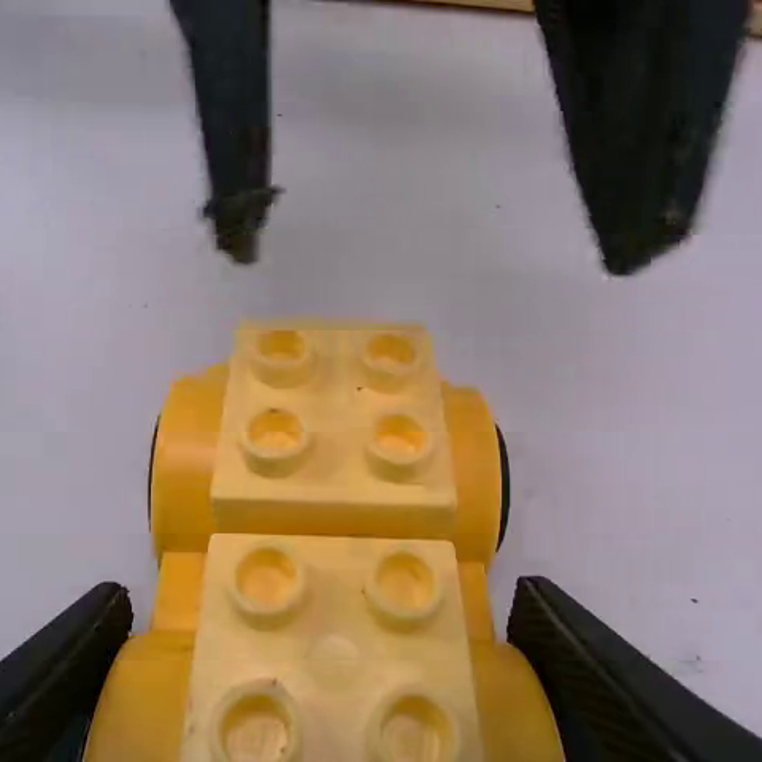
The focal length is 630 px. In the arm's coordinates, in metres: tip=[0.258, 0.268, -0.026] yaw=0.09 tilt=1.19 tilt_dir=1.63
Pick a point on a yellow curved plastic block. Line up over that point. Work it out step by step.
Yellow curved plastic block: at (334, 651)
Where the gripper would land: (328, 616)
Gap right in the image: about -0.001 m
Gap up in the image: about -0.014 m
Image right, in the arm's axes = (cos(yaw), sin(yaw)) = (cos(0.09), sin(0.09)) = (0.996, 0.090)
Image up, in the arm's axes = (-sin(yaw), cos(yaw)) = (-0.090, 0.996)
Move = gap right * image right + gap up * image up = -0.001 * (0.996, 0.090) + (-0.014) * (-0.090, 0.996) = (0.000, -0.014) m
Target = tip + move = (0.258, 0.268) + (0.000, -0.014) = (0.258, 0.254) m
Distance to move = sqrt(0.000^2 + (-0.014)^2) = 0.014 m
Already lined up (within 0.02 m)? 0.014 < 0.02, so yes
